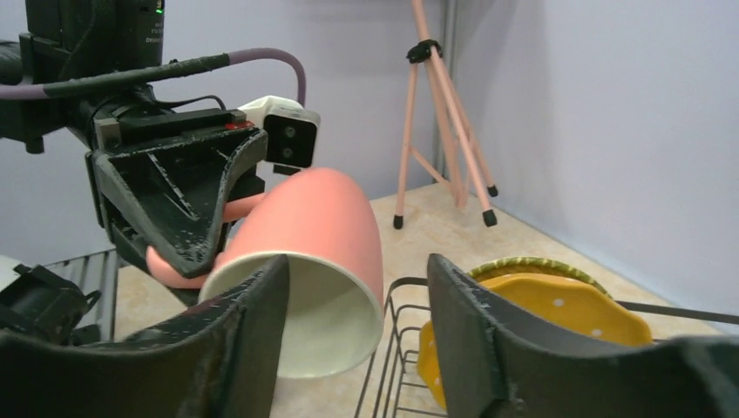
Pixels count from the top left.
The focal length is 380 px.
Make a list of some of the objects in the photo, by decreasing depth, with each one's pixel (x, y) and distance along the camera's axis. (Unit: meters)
1. pink tripod: [456, 130]; 0.604 m
2. metal dish rack: [392, 387]; 0.428 m
3. yellow plate: [561, 294]; 0.294 m

